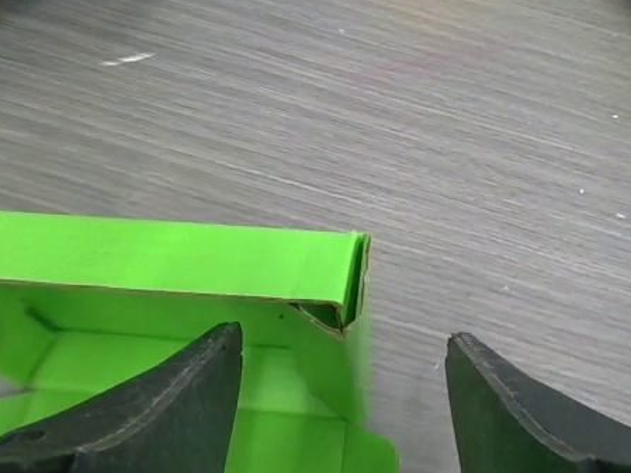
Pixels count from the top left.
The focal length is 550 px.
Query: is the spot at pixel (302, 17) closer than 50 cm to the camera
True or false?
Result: true
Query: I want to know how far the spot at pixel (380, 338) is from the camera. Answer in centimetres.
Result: roughly 21.9 cm
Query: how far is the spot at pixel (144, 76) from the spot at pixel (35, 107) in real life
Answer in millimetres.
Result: roughly 52 mm
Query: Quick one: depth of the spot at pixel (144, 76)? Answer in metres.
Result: roughly 0.283 m
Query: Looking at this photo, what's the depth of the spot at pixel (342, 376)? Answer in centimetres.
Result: roughly 16.8 cm
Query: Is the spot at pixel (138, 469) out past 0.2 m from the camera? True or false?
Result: false
